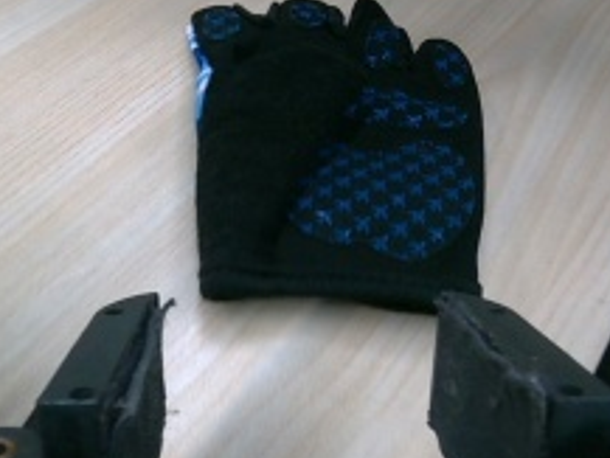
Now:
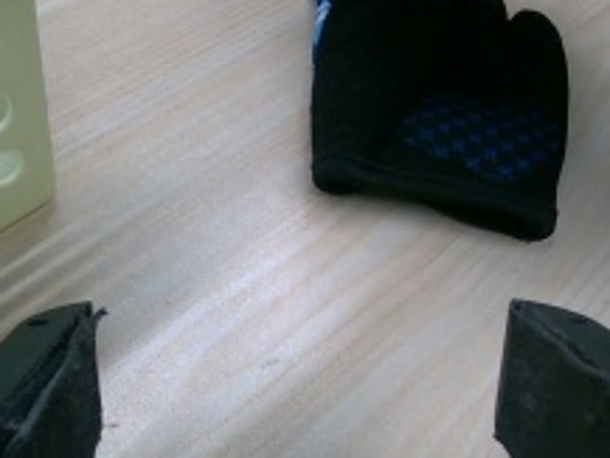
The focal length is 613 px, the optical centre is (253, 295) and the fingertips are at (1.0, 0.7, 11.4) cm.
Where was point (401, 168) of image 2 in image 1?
[297, 267]
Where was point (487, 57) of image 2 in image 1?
[391, 104]
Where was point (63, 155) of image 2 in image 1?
out of view
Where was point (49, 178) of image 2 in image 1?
out of view
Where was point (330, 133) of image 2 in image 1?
[213, 237]
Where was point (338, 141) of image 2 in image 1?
[222, 248]
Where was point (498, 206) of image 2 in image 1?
[413, 295]
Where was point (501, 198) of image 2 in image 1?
[415, 285]
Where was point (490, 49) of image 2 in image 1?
[393, 93]
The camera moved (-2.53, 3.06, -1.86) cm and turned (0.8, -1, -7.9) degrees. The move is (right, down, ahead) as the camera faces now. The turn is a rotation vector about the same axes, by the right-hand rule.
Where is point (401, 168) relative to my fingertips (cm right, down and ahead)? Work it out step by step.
Match in image 1: (297, 267)
Lens distortion: small
Without the rotation = (297, 267) rotated by (-0.8, 1, 7.9) degrees = (311, 283)
Parallax in y = 283 − 168 = 115 px
Pixels from centre = 283 − 295 = -12 px
Depth = (focal length × move down − pixels from centre × move ahead) / parallax = (613 × 3.06 − (-12) × (-1.86)) / 115 = (1875.78 − 22.32) / 115 = 1853.46 / 115 = 16.1 cm
Right of the camera = (x − centre x) × depth / focal length = (401 − 253) × 16.1 / 613 = 3.9 cm
Down from the camera = (y − centre y) × depth / focal length = (168 − 295) × 16.1 / 613 = -3.3 cm
Offset = (right, down, depth) − fingertips = (3.9, -3.3, 16.1) − (1.0, 0.7, 11.4) = (2.9, -4.0, 4.7) cm
Between the fingers? no
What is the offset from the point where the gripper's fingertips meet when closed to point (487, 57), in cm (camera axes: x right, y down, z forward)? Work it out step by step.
Match in image 1: (391, 104)
Lens distortion: small
Without the rotation = (391, 104) rotated by (-0.8, 1, 7.9) degrees = (426, 134)
Parallax in y = 134 − 57 = 77 px
Pixels from centre = 134 − 295 = -161 px
Depth = (focal length × move down − pixels from centre × move ahead) / parallax = (613 × 3.06 − (-161) × (-1.86)) / 77 = (1875.78 − 299.46) / 77 = 1576.32 / 77 = 20.5 cm
Right of the camera = (x − centre x) × depth / focal length = (487 − 253) × 20.5 / 613 = 7.8 cm
Down from the camera = (y − centre y) × depth / focal length = (57 − 295) × 20.5 / 613 = -8.0 cm
Offset = (right, down, depth) − fingertips = (7.8, -8.0, 20.5) − (1.0, 0.7, 11.4) = (6.8, -8.7, 9.1) cm
Between the fingers? no
